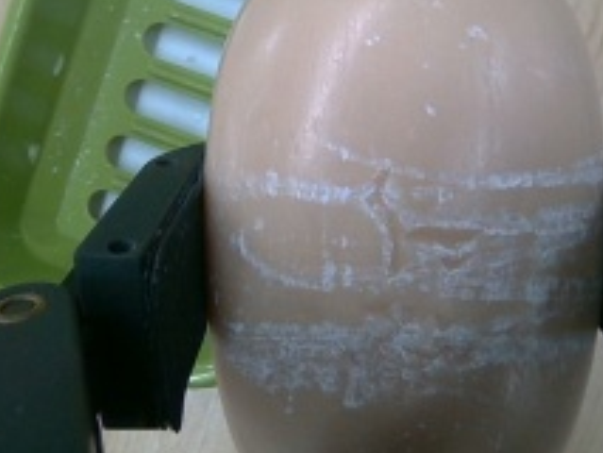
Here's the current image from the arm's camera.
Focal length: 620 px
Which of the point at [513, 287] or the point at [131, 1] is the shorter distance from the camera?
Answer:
point at [513, 287]
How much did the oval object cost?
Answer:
I can't tell its price from the photo.
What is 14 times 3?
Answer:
14 times 3 is 42.
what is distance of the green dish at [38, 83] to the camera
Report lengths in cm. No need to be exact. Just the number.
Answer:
16
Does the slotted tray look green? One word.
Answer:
Yes
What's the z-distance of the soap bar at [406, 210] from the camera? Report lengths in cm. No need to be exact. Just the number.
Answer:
7
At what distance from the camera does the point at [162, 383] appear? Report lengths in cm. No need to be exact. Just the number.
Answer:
7
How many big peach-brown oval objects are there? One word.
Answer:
One
